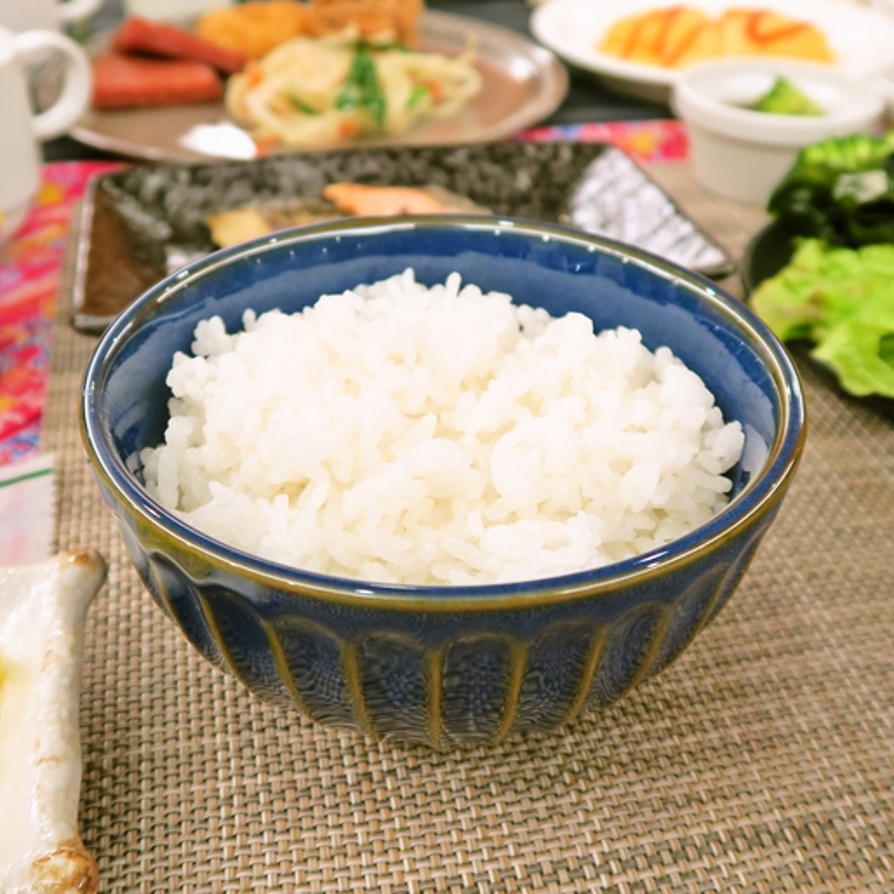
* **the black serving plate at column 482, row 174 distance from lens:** 40.9 centimeters
